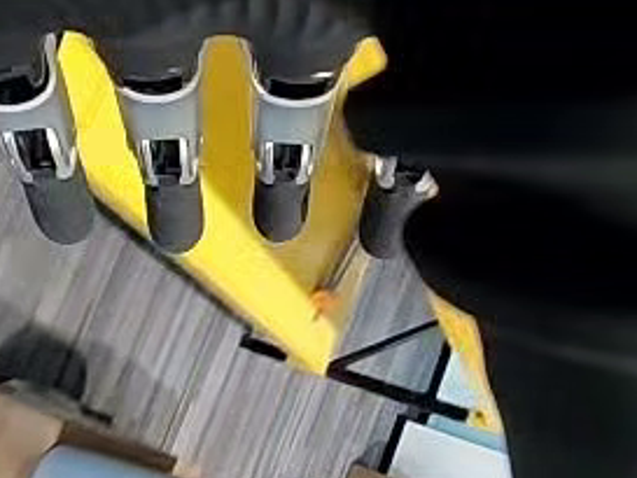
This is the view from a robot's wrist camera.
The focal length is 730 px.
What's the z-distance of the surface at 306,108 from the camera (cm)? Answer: ~15.1cm
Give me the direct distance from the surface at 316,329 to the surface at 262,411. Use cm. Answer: ~33.4cm
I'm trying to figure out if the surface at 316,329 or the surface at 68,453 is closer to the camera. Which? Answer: the surface at 68,453
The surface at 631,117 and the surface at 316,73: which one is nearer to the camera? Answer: the surface at 631,117
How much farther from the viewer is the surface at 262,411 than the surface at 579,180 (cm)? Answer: ~126.6cm
